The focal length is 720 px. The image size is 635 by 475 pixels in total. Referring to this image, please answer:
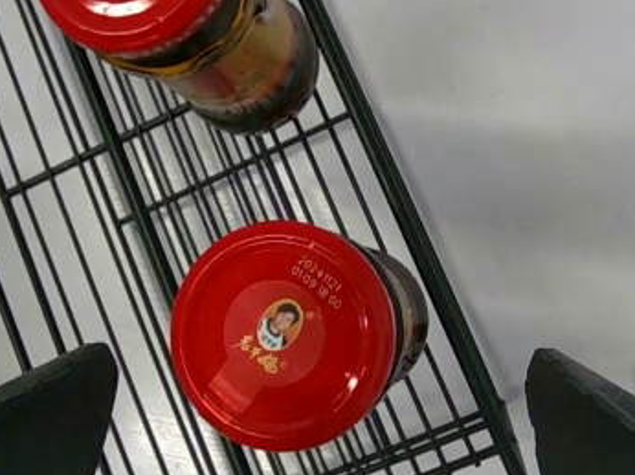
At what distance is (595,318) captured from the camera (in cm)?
44.4

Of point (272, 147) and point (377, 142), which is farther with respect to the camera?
point (272, 147)

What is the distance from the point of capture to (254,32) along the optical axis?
26.0cm

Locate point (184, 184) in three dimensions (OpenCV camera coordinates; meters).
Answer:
(-0.092, -0.036, 0.505)

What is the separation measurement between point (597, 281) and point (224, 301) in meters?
0.312

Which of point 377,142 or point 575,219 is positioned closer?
point 377,142

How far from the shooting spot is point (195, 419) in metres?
0.488

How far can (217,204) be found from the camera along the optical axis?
1.636 ft

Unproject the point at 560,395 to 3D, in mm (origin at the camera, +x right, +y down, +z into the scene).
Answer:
(43, 28, 124)

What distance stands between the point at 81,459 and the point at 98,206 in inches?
15.79

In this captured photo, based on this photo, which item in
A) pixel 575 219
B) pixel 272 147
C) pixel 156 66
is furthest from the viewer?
pixel 272 147

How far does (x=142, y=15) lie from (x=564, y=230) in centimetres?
31.8

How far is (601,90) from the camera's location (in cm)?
45.4

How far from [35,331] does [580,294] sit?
378 millimetres

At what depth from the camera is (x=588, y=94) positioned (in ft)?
1.494

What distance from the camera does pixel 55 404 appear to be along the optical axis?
12.2cm

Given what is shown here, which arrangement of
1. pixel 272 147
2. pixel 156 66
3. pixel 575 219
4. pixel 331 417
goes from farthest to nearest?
pixel 272 147 > pixel 575 219 > pixel 156 66 > pixel 331 417

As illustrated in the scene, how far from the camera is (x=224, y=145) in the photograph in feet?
1.634

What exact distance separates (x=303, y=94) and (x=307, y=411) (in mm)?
175

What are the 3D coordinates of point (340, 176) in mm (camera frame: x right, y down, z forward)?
(16, -40, 485)

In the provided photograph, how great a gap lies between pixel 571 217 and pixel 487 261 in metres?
0.060

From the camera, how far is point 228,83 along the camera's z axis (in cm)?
27.7

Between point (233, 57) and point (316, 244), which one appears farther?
point (233, 57)
